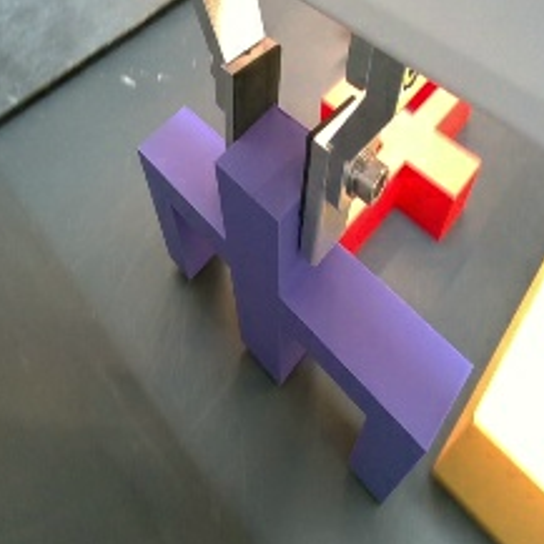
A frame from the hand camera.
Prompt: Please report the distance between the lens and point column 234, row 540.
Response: Roughly 16.3 centimetres from the viewpoint.

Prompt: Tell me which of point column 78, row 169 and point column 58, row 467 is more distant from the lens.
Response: My answer is point column 78, row 169.

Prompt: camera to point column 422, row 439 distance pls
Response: The camera is 13.6 centimetres from point column 422, row 439.

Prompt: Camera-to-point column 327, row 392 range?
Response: Roughly 20.7 centimetres.

